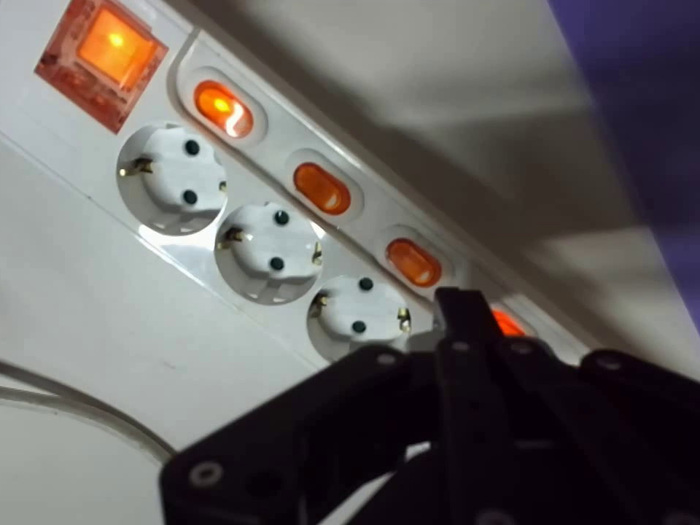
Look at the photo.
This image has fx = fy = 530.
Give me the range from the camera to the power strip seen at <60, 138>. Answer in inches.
The camera is separated from the power strip seen at <60, 138> by 7 inches.

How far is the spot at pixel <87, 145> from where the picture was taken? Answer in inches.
The spot at pixel <87, 145> is at a depth of 7 inches.

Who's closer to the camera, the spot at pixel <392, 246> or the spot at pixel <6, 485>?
Between the spot at pixel <392, 246> and the spot at pixel <6, 485>, the one more in the foreground is the spot at pixel <392, 246>.

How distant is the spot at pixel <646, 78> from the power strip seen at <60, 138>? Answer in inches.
The actual distance between the power strip seen at <60, 138> and the spot at pixel <646, 78> is close to 8 inches.

